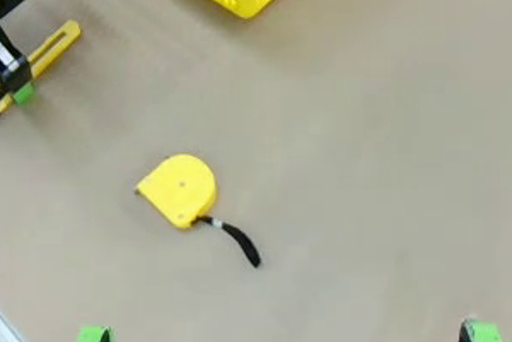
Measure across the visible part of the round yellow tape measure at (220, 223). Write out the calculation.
Physical span ≈ 12.4 cm
Endpoints: (159, 165), (261, 261)
Span in the image = √((261 − 159)² + (261 − 165)²) = 140 px
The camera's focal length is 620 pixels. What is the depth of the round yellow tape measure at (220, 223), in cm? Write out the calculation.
Distance from the camera = focal length × physical span ÷ span in the image = 620 × 12.4 ÷ 140 = 54.9 cm
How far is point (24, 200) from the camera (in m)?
0.560
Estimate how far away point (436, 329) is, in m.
0.494
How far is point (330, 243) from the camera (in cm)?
53.0
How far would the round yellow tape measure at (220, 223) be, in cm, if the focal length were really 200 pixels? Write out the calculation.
Distance from the camera = focal length × physical span ÷ span in the image = 200 × 12.4 ÷ 140 = 17.7 cm
